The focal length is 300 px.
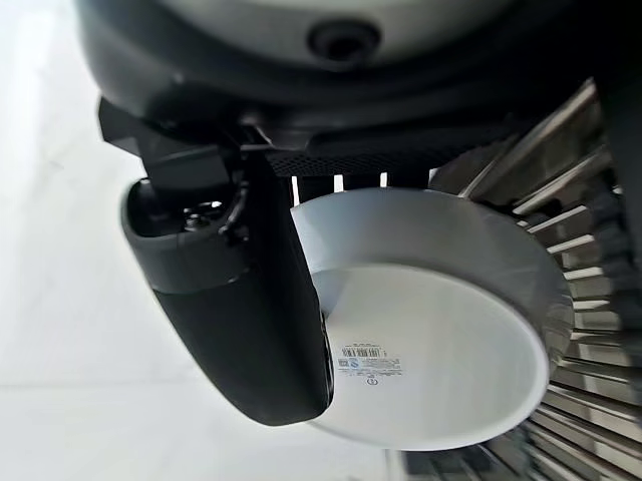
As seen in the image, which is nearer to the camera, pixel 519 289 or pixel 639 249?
pixel 639 249

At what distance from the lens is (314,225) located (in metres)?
0.094

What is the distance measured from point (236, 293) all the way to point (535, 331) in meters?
0.093

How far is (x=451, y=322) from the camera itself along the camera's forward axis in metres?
0.092

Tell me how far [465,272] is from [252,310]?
6.0 centimetres

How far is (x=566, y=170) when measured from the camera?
0.357 feet

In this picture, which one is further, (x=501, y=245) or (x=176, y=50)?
(x=501, y=245)

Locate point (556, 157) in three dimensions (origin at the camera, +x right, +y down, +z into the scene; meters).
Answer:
(0.084, -0.033, 0.107)

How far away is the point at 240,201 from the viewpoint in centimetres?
5.5

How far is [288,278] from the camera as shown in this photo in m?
0.066

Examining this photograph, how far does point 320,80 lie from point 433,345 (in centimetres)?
8.7

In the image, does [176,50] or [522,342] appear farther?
[522,342]

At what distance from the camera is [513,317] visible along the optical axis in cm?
9.1

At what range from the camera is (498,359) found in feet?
0.330

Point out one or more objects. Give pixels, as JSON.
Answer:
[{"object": "small printed label", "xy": [365, 361]}]

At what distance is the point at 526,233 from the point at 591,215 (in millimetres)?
44

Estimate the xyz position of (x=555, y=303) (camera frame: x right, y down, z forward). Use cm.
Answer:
(7.9, 1.7, 10.1)

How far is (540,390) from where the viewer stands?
0.352ft
